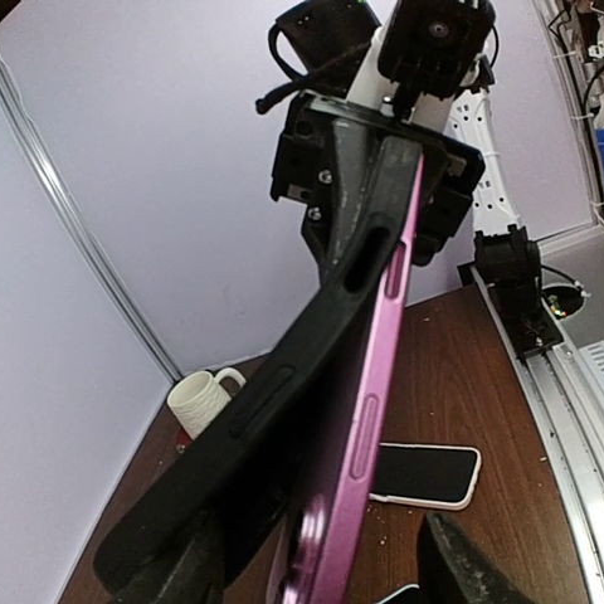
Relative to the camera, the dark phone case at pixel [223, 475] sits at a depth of 79 mm.
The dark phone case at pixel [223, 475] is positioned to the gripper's left.
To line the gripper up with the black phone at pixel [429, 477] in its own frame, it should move 118 mm to the right and 250 mm down.
